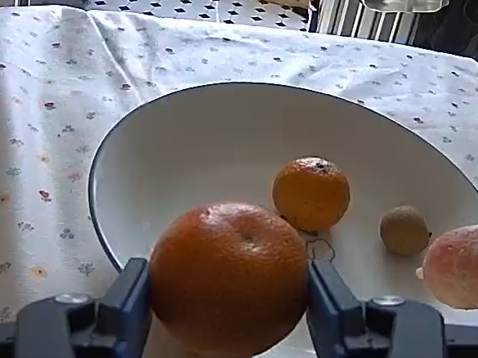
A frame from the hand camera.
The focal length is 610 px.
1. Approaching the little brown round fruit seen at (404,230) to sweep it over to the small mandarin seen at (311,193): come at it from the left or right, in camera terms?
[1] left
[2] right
2
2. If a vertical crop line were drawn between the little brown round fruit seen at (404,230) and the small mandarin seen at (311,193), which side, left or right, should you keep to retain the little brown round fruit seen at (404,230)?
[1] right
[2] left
1
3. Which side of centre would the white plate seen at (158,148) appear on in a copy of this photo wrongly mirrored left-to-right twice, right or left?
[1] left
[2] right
1
